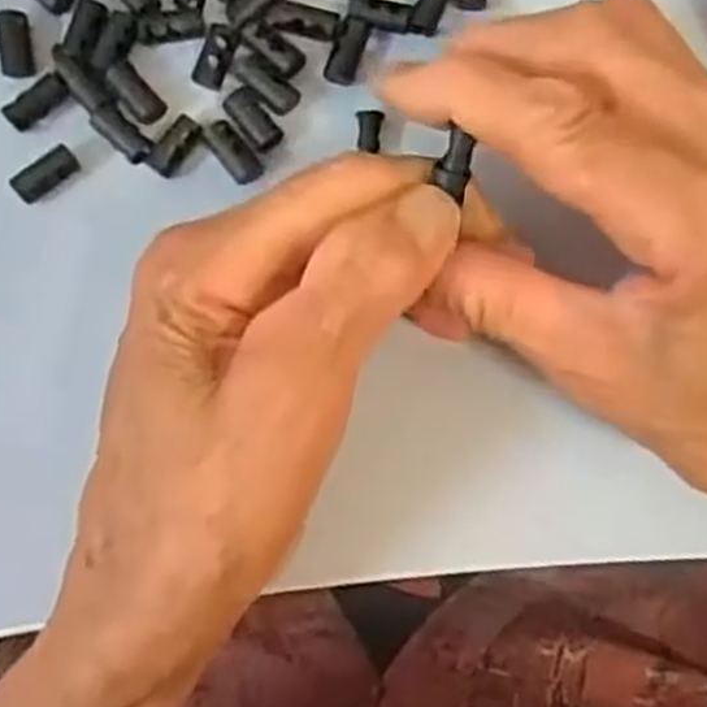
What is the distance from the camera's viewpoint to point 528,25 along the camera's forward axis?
211 mm

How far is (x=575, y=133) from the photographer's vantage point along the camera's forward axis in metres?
0.201

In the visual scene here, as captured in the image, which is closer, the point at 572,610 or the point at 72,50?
the point at 72,50

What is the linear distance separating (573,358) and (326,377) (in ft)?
0.184

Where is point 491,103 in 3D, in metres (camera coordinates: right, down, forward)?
(0.029, -0.052, 0.208)

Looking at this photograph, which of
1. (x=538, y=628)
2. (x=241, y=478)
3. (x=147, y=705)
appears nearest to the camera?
(x=241, y=478)

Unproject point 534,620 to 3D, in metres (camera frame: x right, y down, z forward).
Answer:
(0.075, 0.108, 0.429)

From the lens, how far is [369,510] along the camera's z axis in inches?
11.48

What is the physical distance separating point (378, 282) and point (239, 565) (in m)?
0.063

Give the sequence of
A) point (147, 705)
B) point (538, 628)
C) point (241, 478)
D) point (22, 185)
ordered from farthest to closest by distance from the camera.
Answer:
1. point (538, 628)
2. point (22, 185)
3. point (147, 705)
4. point (241, 478)

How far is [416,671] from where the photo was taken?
41.1cm

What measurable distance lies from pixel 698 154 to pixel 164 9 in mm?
165

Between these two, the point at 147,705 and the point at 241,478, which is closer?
the point at 241,478

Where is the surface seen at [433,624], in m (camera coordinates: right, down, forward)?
(0.033, 0.108, 0.426)

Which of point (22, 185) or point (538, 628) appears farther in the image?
point (538, 628)

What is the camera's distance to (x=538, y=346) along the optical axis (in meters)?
0.226

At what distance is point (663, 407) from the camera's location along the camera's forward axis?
0.216 meters

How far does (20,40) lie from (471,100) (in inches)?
6.01

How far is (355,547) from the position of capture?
28.6 centimetres

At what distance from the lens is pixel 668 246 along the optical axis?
0.200 metres

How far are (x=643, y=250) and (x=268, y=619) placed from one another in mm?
299

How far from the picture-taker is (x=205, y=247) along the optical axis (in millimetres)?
224

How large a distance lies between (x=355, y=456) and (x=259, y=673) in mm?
171
